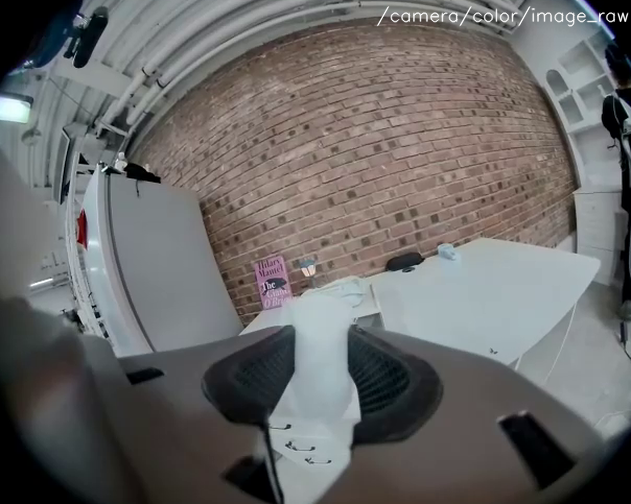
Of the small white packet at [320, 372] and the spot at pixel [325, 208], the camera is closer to the small white packet at [320, 372].
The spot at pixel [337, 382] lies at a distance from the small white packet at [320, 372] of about 1.8 centimeters.
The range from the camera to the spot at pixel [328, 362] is 10.0 centimeters.
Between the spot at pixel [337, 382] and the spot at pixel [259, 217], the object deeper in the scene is the spot at pixel [259, 217].
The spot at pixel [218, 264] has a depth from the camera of 87.9 centimeters.
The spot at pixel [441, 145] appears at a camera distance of 58.2 centimeters.
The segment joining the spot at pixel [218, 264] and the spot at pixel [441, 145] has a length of 141.3 centimeters.
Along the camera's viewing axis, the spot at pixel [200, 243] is 72.3 centimeters out.
